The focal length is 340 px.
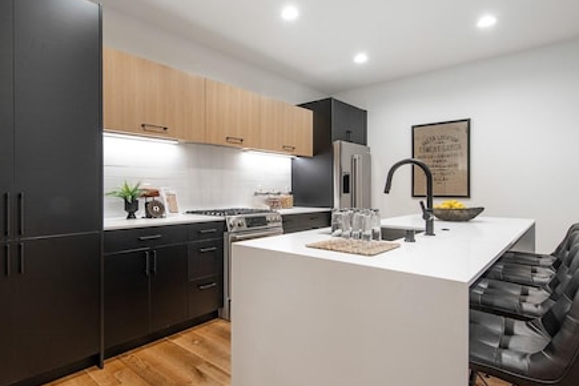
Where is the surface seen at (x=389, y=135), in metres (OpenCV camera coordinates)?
(1.32, -0.80, 4.97)

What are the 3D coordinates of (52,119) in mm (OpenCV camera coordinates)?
(-1352, -421, 1781)

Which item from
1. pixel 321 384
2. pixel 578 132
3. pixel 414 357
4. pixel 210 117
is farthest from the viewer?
pixel 578 132

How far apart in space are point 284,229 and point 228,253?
0.83 m

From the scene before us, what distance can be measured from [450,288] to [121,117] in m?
2.34

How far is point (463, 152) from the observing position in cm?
442

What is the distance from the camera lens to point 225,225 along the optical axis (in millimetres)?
2978

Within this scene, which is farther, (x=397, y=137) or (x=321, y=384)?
(x=397, y=137)

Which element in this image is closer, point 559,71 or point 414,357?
point 414,357

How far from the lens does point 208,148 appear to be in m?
3.54

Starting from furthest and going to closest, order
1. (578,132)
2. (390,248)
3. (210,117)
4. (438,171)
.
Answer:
(438,171) → (578,132) → (210,117) → (390,248)

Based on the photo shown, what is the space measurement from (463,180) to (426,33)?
1.83m

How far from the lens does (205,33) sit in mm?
3223

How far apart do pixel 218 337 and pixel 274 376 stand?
144 centimetres

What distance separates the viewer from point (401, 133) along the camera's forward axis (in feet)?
16.0

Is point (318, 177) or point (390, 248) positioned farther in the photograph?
point (318, 177)

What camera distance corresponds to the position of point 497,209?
424cm

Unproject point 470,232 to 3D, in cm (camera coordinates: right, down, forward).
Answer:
(102, 23, 214)

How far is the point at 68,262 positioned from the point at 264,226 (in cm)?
177

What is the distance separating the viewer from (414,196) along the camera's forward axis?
4755 millimetres

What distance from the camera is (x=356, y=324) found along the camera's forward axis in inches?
45.0

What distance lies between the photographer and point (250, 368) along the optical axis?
1.42m

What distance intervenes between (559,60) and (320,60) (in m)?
2.39
